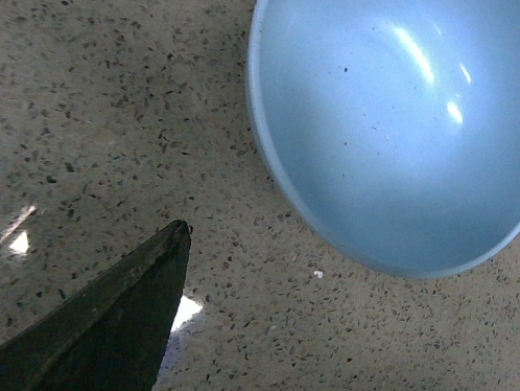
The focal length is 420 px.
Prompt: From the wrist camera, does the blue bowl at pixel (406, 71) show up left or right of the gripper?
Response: right

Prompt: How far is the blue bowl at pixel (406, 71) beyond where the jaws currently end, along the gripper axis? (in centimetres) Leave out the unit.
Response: 11.3

